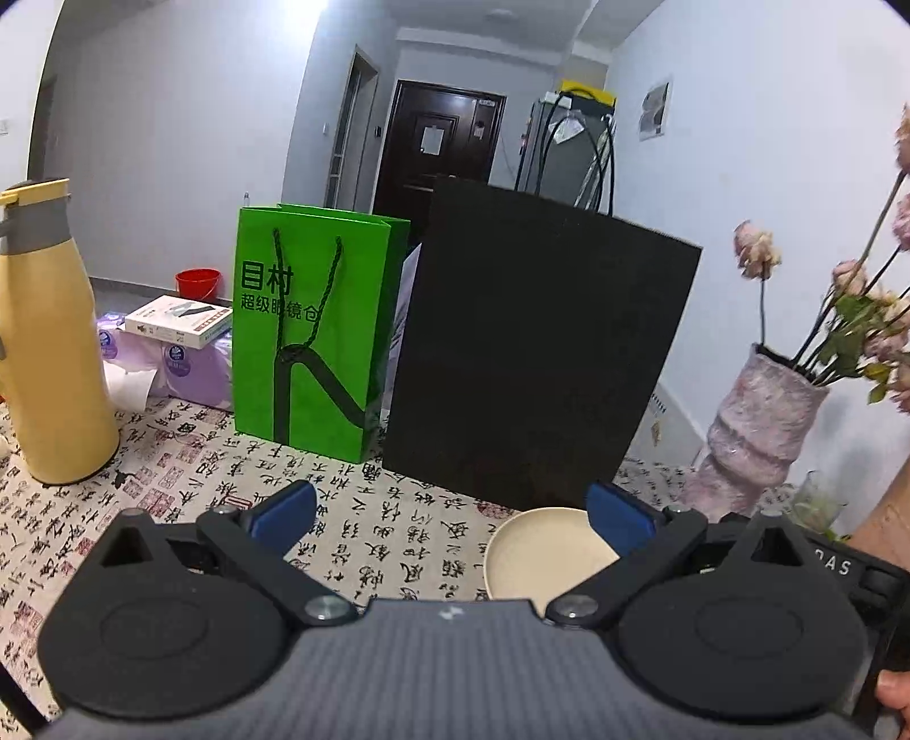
Q: left or right: which way does the green bag at pixel (314, 329) go to reach the cream plate at pixel (543, 554)?
A) right B) left
A: A)
Q: To move the black bag at pixel (535, 364) onto the spot where the green bag at pixel (314, 329) is, which way and how far in camera left/right, up/down and forward/back?
A) 223 millimeters left, 35 millimeters down and 3 millimeters forward B) 223 millimeters right, 35 millimeters up and 3 millimeters forward C) 223 millimeters right, 35 millimeters down and 3 millimeters forward D) 223 millimeters left, 35 millimeters up and 3 millimeters forward
A: D)
Q: Assuming the cream plate at pixel (543, 554) stays put, should the green bag at pixel (314, 329) be carried down or up in the picture to reach it?
A) down B) up
A: A)
Q: Is the black bag at pixel (535, 364) narrow enough to fit in the gripper, which opens to 600 millimeters?
A) Yes B) No
A: A)
